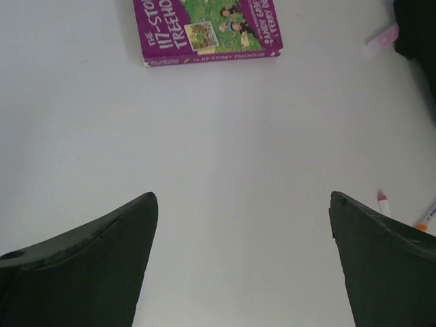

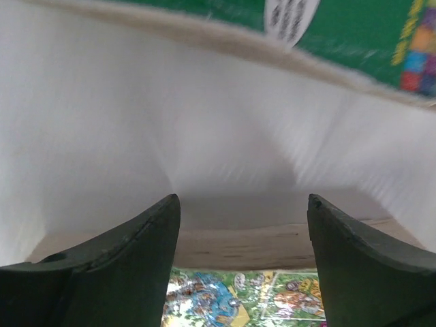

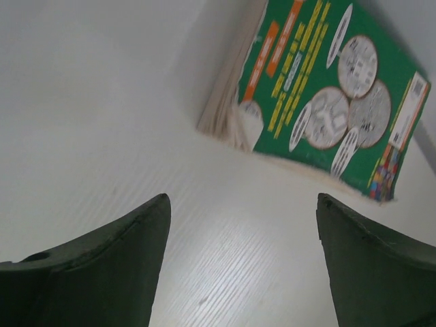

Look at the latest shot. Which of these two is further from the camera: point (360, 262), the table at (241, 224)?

The table at (241, 224).

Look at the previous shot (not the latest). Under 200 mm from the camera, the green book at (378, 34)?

Yes.

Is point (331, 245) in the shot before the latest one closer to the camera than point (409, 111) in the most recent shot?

Yes.

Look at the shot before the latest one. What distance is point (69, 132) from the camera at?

Around 134 mm.

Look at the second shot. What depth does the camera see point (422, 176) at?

Around 147 mm.

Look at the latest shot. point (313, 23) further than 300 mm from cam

No.

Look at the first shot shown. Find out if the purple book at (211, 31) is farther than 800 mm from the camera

No.

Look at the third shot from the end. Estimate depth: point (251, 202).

Around 388 mm.

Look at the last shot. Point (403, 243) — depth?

Around 78 mm.

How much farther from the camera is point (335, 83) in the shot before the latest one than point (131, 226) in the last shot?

24 mm.

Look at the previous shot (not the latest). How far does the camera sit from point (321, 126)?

Around 135 mm.

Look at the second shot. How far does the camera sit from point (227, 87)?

Around 127 mm.

